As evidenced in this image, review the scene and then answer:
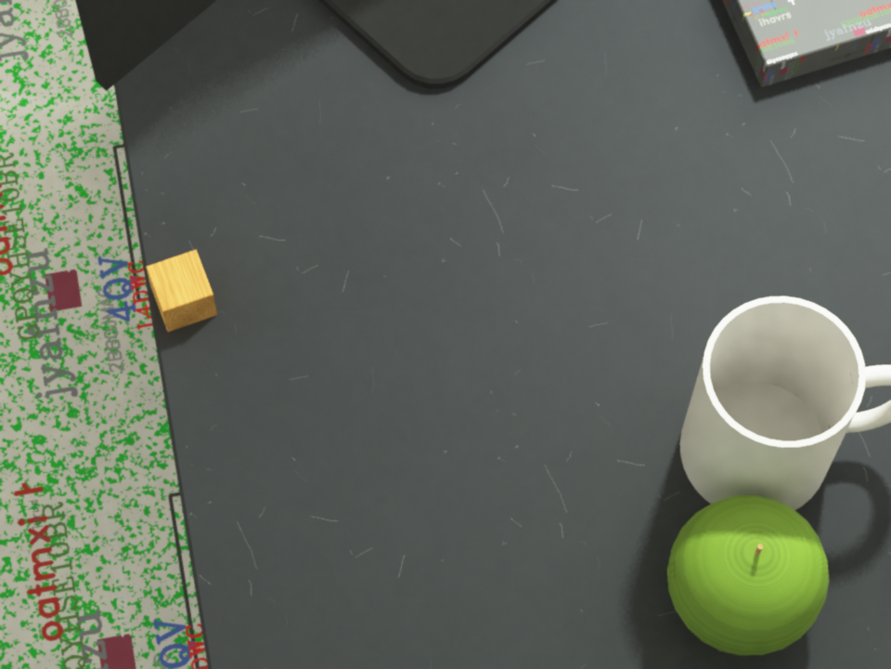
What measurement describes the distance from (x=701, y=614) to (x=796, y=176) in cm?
28.1

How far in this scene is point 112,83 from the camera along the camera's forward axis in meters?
1.207

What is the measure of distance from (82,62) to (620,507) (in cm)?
105.5

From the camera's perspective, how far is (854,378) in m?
1.167

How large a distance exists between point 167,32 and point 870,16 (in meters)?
0.397

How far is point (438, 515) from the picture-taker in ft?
4.069

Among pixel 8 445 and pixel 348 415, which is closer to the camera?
pixel 348 415

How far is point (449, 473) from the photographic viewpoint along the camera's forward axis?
1249mm

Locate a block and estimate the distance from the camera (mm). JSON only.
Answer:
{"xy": [182, 290], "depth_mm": 1257}

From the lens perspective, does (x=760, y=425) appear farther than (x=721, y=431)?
Yes

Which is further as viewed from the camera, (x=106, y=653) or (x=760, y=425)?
(x=106, y=653)

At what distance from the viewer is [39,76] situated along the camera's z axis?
7.038 feet

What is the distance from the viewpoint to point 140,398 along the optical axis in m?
2.026

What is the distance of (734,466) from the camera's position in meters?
1.183

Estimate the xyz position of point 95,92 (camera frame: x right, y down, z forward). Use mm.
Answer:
(-315, -217, 2140)

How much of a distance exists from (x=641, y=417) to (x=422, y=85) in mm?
229

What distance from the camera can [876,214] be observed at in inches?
51.59

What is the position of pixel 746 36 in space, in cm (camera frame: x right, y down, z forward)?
(16.9, -16.7, 133.7)
